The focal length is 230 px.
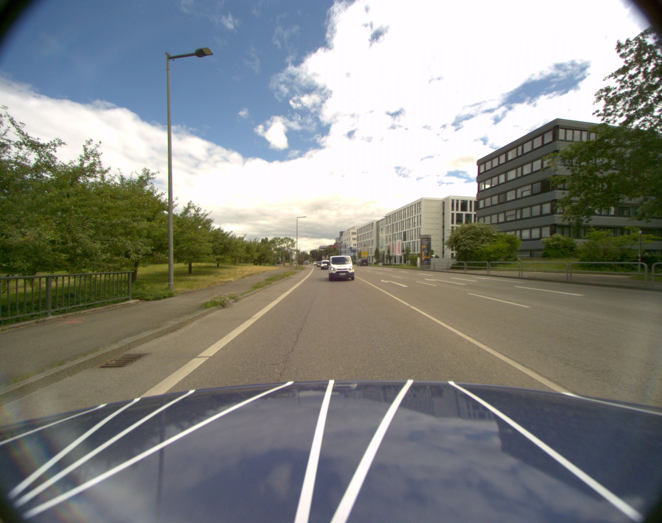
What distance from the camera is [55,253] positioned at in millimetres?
6030

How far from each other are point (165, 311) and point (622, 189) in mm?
23039

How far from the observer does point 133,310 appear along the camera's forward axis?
294 inches

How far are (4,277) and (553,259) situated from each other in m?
40.9

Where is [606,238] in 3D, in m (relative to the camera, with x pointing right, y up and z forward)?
(22.89, 2.16, 19.39)

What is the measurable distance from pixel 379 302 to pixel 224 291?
841 cm

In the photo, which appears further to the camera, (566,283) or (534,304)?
(566,283)

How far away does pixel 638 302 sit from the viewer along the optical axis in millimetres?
7659

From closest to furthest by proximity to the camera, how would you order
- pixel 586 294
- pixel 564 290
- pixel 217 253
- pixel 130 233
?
1. pixel 130 233
2. pixel 586 294
3. pixel 564 290
4. pixel 217 253

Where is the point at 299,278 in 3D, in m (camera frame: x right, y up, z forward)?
(-3.23, -1.42, 22.76)

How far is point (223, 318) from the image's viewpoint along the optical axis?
23.9 ft

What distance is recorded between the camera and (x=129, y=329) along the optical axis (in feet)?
18.4

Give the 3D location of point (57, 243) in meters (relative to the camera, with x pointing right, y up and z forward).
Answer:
(-7.56, 0.56, 6.40)

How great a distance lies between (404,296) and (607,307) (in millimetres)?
6109

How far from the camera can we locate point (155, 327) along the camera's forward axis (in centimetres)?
576

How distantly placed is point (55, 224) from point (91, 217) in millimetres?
1670

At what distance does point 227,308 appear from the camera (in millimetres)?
8110

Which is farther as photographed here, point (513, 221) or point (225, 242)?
point (513, 221)

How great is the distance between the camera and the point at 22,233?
6.23 meters

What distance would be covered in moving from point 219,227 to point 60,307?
1633cm

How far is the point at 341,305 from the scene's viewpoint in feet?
28.7

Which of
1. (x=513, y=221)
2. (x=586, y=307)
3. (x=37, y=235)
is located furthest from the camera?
(x=513, y=221)

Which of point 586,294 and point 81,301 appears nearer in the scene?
point 81,301
